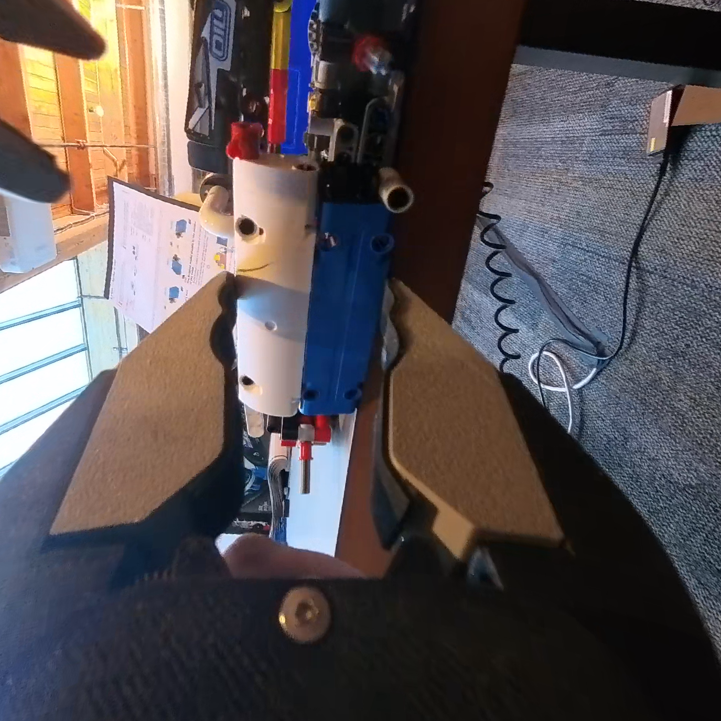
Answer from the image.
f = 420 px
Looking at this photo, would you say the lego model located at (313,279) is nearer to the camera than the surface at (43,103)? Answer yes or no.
Yes.
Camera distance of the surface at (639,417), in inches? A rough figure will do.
36 inches.
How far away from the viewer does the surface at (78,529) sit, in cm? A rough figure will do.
6 centimeters.
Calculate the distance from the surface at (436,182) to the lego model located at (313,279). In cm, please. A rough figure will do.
5 centimeters.
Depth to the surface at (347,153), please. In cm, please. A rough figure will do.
12 centimeters.
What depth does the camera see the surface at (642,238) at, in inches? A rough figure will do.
35 inches.
